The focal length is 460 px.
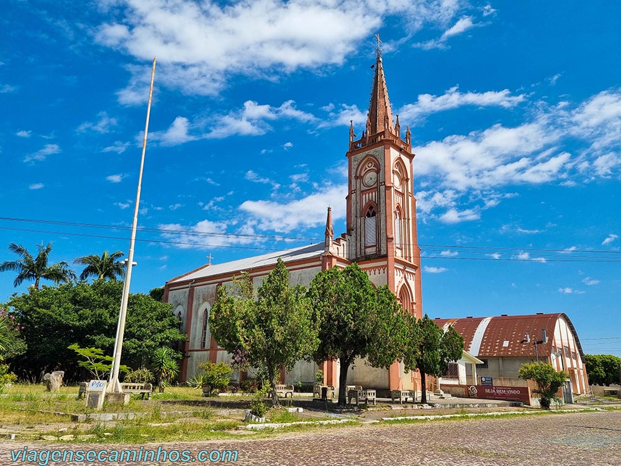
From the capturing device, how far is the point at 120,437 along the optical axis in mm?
9875

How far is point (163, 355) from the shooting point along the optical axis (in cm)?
3241

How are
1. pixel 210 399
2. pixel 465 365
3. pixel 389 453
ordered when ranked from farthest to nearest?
pixel 465 365 > pixel 210 399 > pixel 389 453

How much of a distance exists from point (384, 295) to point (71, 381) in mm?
29258

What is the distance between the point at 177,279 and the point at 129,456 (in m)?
42.9

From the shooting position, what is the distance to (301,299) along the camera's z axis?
65.8 feet

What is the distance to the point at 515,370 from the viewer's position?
4903 cm

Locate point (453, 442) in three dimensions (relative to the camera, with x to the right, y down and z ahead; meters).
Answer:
(3.64, 5.34, 11.87)

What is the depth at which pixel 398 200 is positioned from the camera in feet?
124

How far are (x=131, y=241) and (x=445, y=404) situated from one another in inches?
740

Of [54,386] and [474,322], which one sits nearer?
[54,386]

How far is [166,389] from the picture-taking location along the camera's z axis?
3108 centimetres

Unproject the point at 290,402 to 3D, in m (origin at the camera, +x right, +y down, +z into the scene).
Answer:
(-0.96, 8.08, 22.17)

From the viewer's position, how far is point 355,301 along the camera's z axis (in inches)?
863

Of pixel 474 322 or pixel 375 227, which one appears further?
pixel 474 322

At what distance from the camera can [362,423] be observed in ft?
52.6

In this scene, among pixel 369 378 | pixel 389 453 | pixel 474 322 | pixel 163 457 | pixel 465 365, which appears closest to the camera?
pixel 163 457

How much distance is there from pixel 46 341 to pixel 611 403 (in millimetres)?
50650

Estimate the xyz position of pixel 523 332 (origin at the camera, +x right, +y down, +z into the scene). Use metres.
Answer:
(23.63, 11.04, 51.47)

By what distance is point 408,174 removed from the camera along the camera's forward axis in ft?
128

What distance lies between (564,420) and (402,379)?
37.9 feet

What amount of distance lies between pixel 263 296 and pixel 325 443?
958 centimetres

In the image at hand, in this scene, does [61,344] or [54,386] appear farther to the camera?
[61,344]
